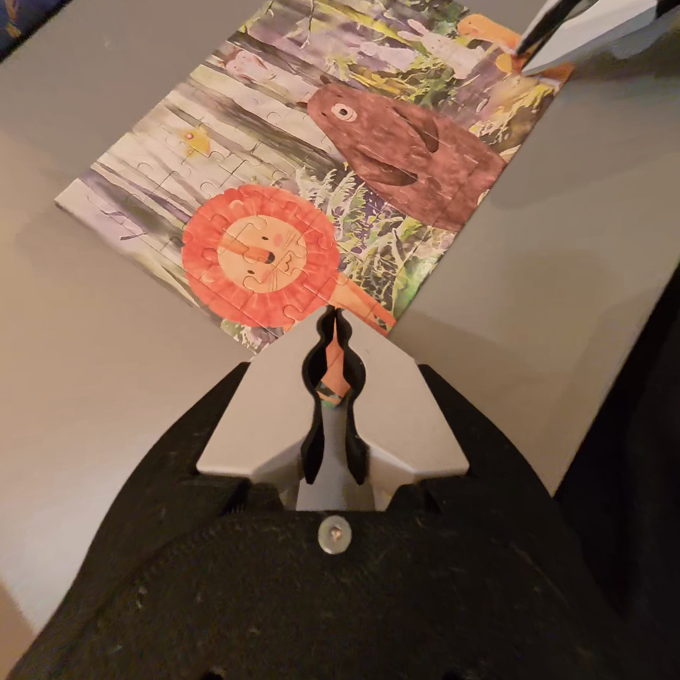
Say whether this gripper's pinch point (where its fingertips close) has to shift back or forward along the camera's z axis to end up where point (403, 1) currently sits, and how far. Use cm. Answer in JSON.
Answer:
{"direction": "forward", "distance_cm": 6.6}

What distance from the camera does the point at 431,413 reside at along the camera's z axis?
79 millimetres

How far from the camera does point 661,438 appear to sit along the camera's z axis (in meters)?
0.139

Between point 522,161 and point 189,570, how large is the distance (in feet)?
0.847

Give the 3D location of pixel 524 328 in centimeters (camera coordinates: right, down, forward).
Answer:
(10.8, -0.7, 16.7)

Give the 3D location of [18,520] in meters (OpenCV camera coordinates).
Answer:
(-0.161, 0.090, 0.142)

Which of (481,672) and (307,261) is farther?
(307,261)

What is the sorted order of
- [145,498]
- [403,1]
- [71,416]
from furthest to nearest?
[403,1] > [71,416] > [145,498]

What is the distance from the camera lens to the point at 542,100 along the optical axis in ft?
0.659

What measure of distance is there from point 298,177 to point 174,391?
0.151 meters

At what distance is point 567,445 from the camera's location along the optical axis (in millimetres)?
154

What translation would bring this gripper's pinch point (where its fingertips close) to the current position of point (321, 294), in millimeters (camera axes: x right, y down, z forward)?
(-11, -13, 17)

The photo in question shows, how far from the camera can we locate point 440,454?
0.068 m

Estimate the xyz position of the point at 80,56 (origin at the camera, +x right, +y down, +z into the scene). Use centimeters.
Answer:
(-18.4, -20.1, 20.2)

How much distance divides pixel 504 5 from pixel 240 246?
0.276 meters

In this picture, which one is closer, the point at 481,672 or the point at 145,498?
the point at 481,672

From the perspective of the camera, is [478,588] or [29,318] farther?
[29,318]

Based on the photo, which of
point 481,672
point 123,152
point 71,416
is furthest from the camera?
point 123,152

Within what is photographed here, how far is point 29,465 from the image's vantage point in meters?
0.148

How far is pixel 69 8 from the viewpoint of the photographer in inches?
8.31

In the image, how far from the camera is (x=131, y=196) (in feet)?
0.593

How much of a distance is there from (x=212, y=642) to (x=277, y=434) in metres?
0.038

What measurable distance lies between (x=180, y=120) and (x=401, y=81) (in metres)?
0.155

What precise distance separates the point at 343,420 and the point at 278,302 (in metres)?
0.077

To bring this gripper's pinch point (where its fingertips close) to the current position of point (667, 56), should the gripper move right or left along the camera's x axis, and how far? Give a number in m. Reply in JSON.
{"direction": "right", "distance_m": 0.242}

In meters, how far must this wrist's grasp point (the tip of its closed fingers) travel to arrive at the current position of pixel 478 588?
0.123

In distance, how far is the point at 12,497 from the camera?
145 millimetres
